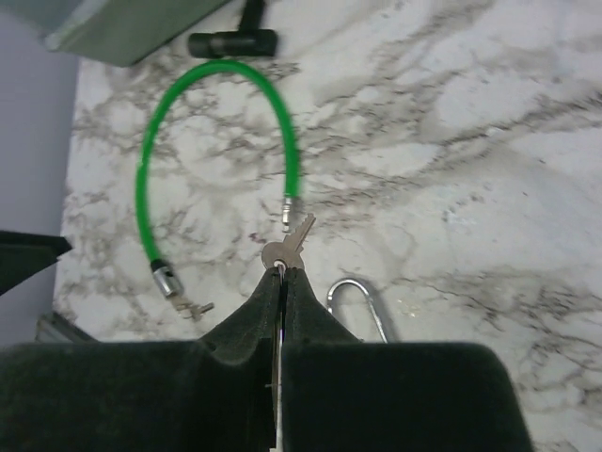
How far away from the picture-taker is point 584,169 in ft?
0.71

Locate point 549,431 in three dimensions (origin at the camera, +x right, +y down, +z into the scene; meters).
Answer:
(0.149, 0.123, 0.220)

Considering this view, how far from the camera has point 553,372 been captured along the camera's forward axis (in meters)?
0.22

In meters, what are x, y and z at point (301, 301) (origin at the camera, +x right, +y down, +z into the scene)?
(-0.001, 0.020, 0.103)

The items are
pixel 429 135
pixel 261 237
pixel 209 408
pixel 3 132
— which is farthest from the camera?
pixel 3 132

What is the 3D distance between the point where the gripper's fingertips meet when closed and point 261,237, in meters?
0.23

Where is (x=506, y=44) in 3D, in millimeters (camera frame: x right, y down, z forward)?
(137, -124, 247)

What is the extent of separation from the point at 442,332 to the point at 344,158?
160mm

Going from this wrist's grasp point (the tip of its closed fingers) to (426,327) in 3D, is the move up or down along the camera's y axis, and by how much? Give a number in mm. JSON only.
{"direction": "down", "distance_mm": 52}

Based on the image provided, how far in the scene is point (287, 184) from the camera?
341 mm

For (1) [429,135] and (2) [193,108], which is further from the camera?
(2) [193,108]

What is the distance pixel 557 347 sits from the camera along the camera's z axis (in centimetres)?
22.0

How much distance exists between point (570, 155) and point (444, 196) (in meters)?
0.08

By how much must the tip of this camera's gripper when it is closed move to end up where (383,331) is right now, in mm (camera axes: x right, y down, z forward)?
(67, 60, 134)

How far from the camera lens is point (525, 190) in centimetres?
23.5

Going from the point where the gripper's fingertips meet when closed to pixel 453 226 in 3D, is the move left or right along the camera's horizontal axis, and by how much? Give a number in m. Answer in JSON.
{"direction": "right", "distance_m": 0.112}

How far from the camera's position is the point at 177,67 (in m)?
0.49

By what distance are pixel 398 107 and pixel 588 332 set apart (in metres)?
0.20

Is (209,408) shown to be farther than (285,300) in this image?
No

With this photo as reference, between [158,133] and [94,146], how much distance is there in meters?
0.20

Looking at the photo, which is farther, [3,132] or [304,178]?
[3,132]

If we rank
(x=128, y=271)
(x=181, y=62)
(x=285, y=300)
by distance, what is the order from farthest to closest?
(x=128, y=271), (x=181, y=62), (x=285, y=300)

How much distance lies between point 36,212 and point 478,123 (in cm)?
78.3

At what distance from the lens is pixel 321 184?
13.11 inches

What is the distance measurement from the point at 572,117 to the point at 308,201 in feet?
0.67

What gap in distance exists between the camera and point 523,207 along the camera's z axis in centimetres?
23.5

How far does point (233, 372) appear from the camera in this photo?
4.3cm
